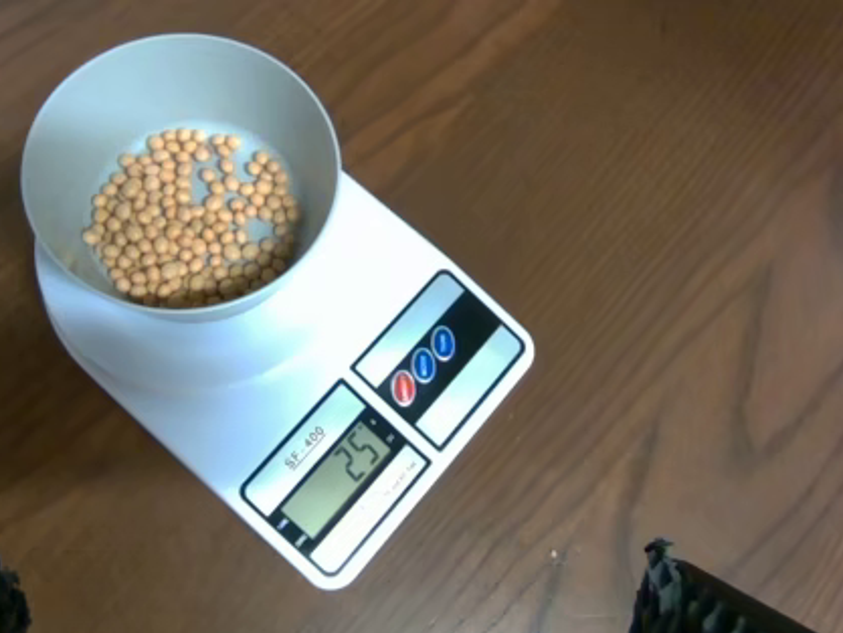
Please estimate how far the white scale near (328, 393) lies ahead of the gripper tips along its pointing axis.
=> About 18.6 centimeters.
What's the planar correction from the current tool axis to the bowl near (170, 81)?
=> 6.7 centimeters left and 5.7 centimeters up.
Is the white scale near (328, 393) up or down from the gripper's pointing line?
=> Down.
